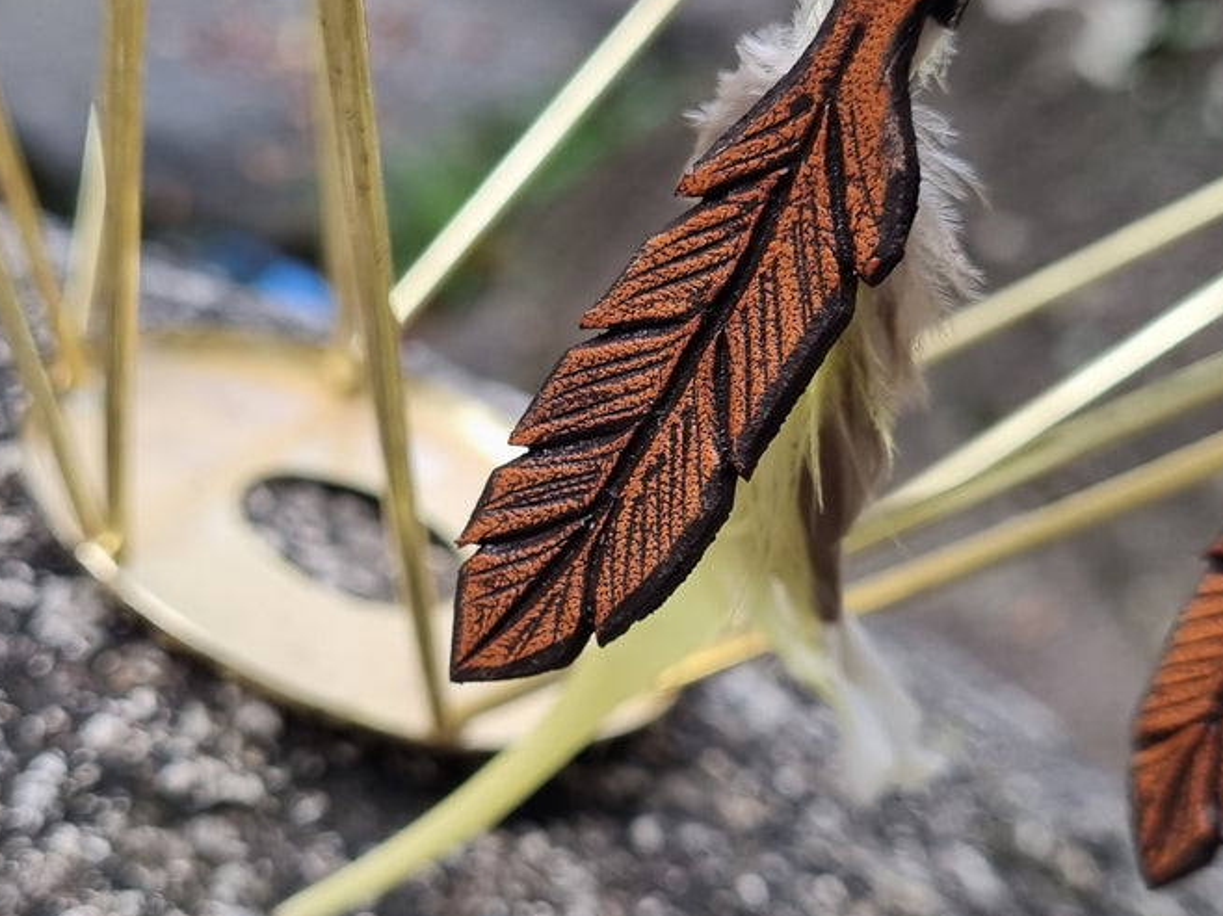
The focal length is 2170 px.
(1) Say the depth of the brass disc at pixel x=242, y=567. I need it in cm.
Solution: 18.5 cm
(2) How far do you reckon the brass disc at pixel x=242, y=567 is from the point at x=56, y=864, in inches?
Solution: 1.4 in
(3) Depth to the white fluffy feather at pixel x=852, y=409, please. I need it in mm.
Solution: 128 mm
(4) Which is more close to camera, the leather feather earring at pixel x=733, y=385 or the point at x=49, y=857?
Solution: the leather feather earring at pixel x=733, y=385
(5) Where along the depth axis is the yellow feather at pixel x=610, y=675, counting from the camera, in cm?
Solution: 13.7 cm
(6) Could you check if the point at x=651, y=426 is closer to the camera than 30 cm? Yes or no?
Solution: yes
